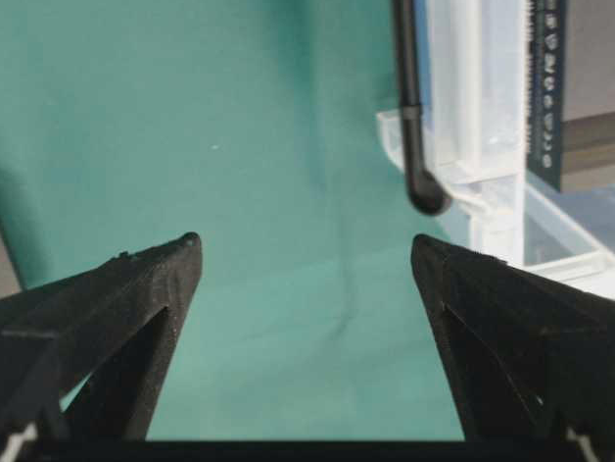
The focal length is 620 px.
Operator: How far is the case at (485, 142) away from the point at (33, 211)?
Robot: ~25.2 cm
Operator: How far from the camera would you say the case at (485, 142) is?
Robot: The depth is 19.9 cm.
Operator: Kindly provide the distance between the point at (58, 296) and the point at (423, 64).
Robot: Just about 18.0 cm.
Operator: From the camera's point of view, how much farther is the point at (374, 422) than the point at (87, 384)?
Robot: About 32.2 cm.
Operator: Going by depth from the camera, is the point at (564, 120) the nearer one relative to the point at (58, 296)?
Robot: No.
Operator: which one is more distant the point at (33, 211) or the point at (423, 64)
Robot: Farther: the point at (33, 211)
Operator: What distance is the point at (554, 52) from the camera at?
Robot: Its depth is about 24.9 cm.
